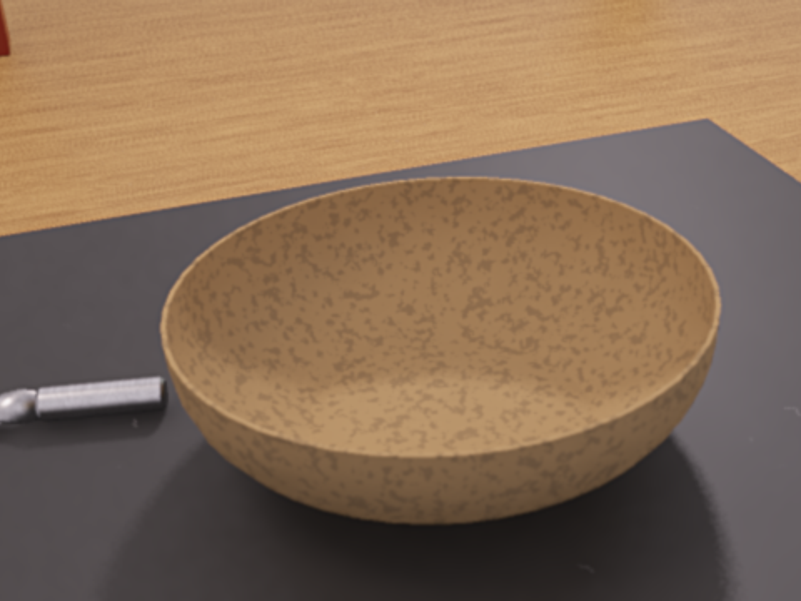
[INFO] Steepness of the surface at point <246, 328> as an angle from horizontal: 46°
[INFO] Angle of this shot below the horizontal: 30°
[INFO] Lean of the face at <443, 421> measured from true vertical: 90°
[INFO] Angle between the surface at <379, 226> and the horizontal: 74°
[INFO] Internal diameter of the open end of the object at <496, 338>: 139 mm
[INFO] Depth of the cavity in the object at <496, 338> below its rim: 39 mm
